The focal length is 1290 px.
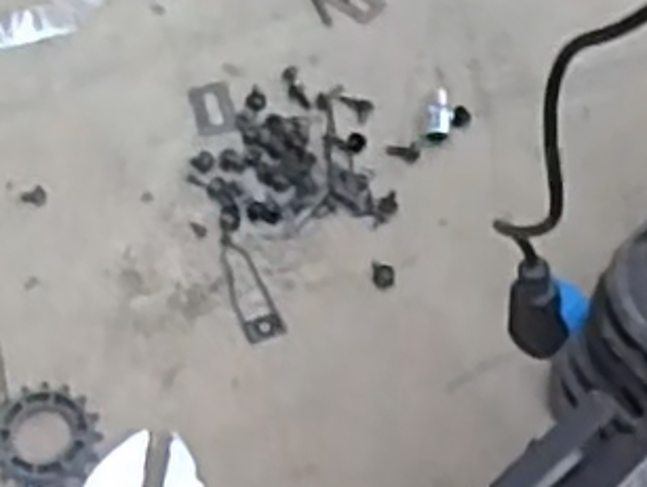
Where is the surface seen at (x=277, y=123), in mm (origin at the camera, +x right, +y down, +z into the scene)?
(-33, -84, 904)

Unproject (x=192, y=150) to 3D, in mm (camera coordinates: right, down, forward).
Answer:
(-90, -64, 887)

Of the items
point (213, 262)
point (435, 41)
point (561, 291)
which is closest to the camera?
point (561, 291)

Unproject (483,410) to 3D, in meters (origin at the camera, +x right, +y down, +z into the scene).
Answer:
(0.100, 0.103, 0.820)

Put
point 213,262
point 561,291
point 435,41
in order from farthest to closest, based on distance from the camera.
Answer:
1. point 435,41
2. point 213,262
3. point 561,291

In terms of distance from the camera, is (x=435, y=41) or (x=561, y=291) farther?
(x=435, y=41)

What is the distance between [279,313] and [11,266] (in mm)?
175

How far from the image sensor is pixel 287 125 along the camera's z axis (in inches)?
35.53

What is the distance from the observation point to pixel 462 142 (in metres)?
0.90

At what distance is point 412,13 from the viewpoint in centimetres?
96.4

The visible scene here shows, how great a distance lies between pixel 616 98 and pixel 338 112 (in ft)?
0.69

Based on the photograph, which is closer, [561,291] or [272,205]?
[561,291]

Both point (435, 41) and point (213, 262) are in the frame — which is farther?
point (435, 41)

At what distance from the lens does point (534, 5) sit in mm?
969

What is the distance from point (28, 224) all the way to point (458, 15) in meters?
0.35

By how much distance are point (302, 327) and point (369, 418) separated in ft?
0.24

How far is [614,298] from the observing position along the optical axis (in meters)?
0.71

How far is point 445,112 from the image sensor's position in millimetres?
909

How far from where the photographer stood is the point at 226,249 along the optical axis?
0.85 m

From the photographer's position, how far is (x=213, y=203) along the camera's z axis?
2.849 ft

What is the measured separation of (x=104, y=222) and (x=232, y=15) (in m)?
0.20

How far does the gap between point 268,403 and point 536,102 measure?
29.9 centimetres

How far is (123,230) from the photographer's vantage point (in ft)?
2.80
